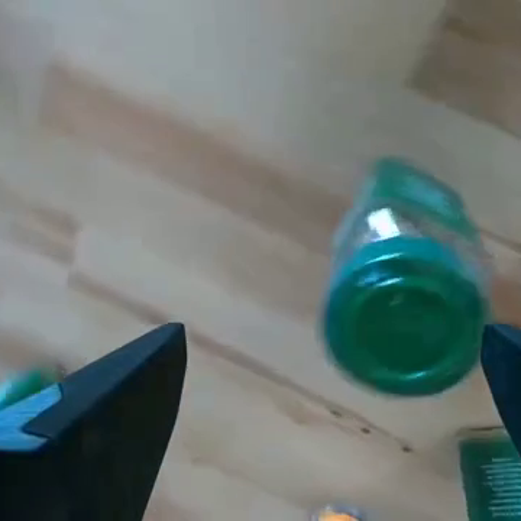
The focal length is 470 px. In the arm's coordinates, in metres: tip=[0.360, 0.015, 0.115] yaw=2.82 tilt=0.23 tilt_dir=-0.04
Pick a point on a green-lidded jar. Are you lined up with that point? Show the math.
Green-lidded jar: pixel (403, 322)
Going straight down, the gripper lands at: (346, 308)
Gap right in the picture: about 0.015 m
Gap up in the picture: about -0.003 m
Picture right, in the arm's axes = (cos(yaw), sin(yaw)) = (cos(2.82), sin(2.82)) = (-0.949, 0.316)
Picture up, in the arm's axes = (-sin(yaw), cos(yaw)) = (-0.316, -0.949)
Move = gap right * picture right + gap up * picture up = 0.015 * (-0.949, 0.316) + (-0.003) * (-0.316, -0.949) = (-0.013, 0.008) m
Goal = tip + move = (0.360, 0.015) + (-0.013, 0.008) = (0.347, 0.023) m
Length of the move = sqrt((-0.013)^2 + 0.008^2) = 0.015 m
Lined up (within 0.02 m)? 0.015 < 0.02, so yes
